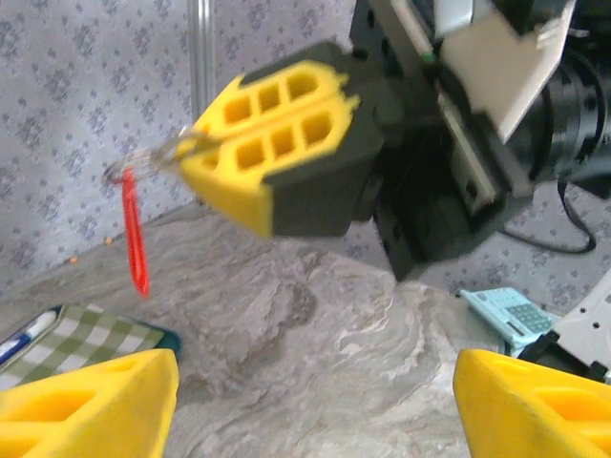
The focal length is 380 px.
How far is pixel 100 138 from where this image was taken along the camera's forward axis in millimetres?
686

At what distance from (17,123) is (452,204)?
0.670 metres

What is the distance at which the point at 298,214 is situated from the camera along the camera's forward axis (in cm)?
13.2

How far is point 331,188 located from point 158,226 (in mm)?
765

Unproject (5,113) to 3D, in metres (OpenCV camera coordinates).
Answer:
(-0.444, -0.170, 0.539)

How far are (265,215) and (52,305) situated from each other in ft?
1.965

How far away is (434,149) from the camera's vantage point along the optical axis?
125 millimetres

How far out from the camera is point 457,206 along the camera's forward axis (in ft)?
0.398

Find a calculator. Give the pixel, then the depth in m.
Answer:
[506, 309], 0.642 m

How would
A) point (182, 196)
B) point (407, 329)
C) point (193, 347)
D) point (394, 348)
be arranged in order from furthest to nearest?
point (182, 196)
point (407, 329)
point (394, 348)
point (193, 347)

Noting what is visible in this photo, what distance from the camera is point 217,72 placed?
83.7 cm

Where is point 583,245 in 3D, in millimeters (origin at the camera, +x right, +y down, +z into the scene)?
(475, 28, 643)

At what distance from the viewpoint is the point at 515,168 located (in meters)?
0.107

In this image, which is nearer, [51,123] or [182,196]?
[51,123]

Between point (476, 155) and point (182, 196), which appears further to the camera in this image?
point (182, 196)

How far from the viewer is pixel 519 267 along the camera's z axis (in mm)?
706

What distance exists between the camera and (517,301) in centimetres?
66.9

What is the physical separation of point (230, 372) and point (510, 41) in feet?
1.627
